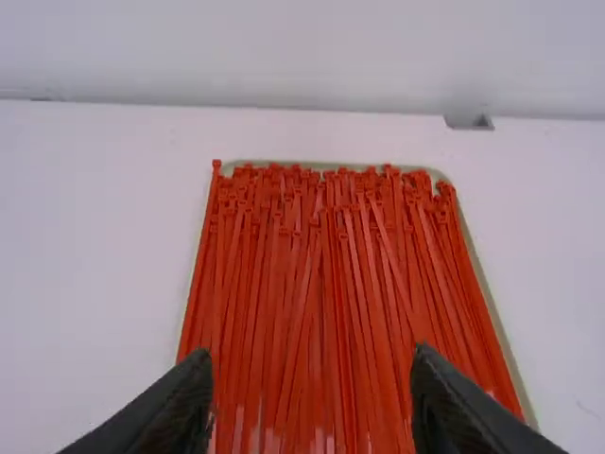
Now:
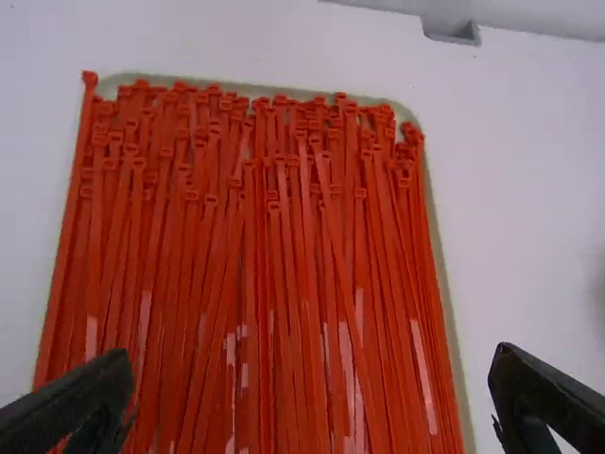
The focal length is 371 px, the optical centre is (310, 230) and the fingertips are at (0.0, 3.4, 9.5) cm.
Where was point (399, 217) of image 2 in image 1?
[441, 243]
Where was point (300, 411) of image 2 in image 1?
[372, 375]
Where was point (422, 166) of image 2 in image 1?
[456, 209]
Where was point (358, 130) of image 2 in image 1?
[403, 187]
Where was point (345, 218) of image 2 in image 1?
[398, 245]
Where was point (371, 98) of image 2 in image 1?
[411, 166]
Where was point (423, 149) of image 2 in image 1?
[455, 198]
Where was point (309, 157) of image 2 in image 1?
[367, 205]
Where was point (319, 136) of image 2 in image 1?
[373, 192]
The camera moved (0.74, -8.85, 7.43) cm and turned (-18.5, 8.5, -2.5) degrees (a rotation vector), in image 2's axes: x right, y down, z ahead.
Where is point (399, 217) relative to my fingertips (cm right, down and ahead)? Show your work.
Same point in image 1: (441, 243)
Lens distortion: small
With the camera's turn undone = (441, 243) rotated by (18.5, -8.5, 2.5) degrees = (387, 127)
Disparity in y = 127 − 217 = -90 px
Pixels from centre = 127 − 230 = -103 px
Depth = (focal length × move down − pixels from centre × move ahead) ÷ disparity = (371 × (-8.85) − (-103) × 7.43) ÷ (-90) = (-3283.35 − (-765.29)) ÷ (-90) = -2518.06 ÷ (-90) = 28.0 cm
Right of the camera = (x − centre x) × depth ÷ focal length = (399 − 310) × 28.0 ÷ 371 = 6.7 cm
Down from the camera = (y − centre y) × depth ÷ focal length = (217 − 230) × 28.0 ÷ 371 = -1.0 cm
From the fingertips = (right, down, depth) − fingertips = (6.7, -1.0, 28.0) − (0.0, 3.4, 9.5) = (6.7, -4.4, 18.5) cm
Between the fingers? no
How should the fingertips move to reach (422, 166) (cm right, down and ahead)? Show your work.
Same point in image 1: (456, 209)
Lens distortion: small
With the camera's turn undone = (456, 209) rotated by (18.5, -8.5, 2.5) degrees = (406, 92)
Disparity in y = 92 − 166 = -74 px
Pixels from centre = 92 − 230 = -138 px
Depth = (focal length × move down − pixels from centre × move ahead) ÷ disparity = (371 × (-8.85) − (-138) × 7.43) ÷ (-74) = (-3283.35 − (-1025.34)) ÷ (-74) = -2258.01 ÷ (-74) = 30.5 cm
Right of the camera = (x − centre x) × depth ÷ focal length = (422 − 310) × 30.5 ÷ 371 = 9.2 cm
Down from the camera = (y − centre y) × depth ÷ focal length = (166 − 230) × 30.5 ÷ 371 = -5.3 cm
From the fingertips = (right, down, depth) − fingertips = (9.2, -5.3, 30.5) − (0.0, 3.4, 9.5) = (9.2, -8.7, 21.0) cm
Between the fingers? no
